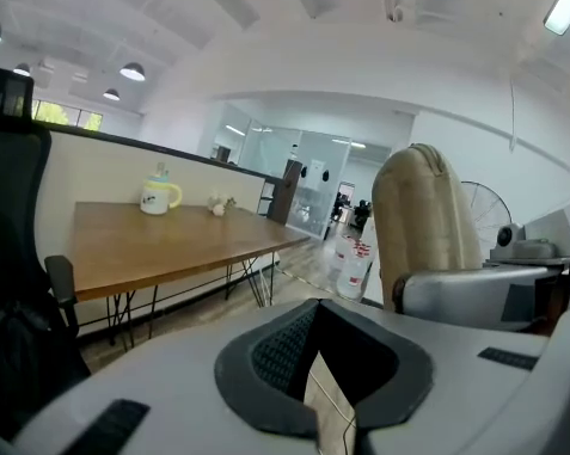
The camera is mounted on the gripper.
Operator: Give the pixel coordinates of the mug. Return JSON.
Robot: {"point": [157, 195]}
